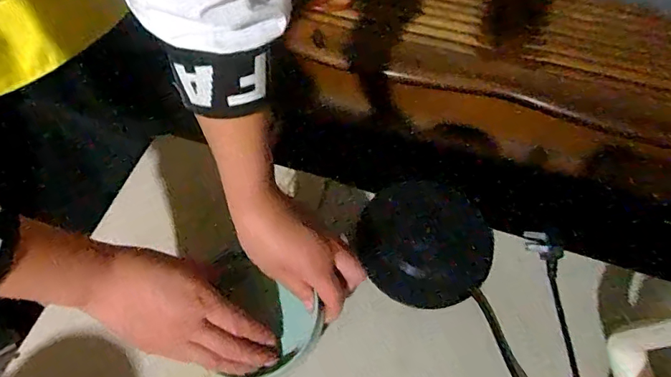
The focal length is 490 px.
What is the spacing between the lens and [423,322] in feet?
1.61

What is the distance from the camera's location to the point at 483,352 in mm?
471

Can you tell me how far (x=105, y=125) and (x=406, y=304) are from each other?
391 millimetres

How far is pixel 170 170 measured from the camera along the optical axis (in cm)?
57.8

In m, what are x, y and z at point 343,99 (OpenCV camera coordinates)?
(0.016, -0.176, 0.974)

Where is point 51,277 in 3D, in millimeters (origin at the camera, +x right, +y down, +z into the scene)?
(-201, 63, 346)

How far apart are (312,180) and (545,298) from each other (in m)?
0.28

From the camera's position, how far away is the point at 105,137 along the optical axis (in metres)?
0.56

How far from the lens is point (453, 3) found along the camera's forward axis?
102.5 centimetres

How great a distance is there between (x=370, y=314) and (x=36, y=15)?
44.6 cm

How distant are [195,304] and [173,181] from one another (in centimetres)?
22.3

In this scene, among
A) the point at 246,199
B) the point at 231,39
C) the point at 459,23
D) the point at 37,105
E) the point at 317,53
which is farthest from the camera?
the point at 459,23

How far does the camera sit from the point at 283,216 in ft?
1.33

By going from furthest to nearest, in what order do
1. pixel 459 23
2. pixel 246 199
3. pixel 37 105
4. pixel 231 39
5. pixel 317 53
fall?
pixel 459 23 → pixel 317 53 → pixel 37 105 → pixel 246 199 → pixel 231 39

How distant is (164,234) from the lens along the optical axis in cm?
56.0

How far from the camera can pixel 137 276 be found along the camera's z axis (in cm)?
38.8

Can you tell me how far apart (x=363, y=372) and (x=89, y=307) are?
0.824 ft

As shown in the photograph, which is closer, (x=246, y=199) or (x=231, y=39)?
(x=231, y=39)

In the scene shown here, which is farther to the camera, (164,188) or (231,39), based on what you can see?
(164,188)

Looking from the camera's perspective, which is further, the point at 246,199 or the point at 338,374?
the point at 338,374

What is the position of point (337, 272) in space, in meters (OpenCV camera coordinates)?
(0.002, 0.076, 0.440)

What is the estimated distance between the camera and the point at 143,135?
575 mm

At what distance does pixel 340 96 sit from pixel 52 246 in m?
0.70
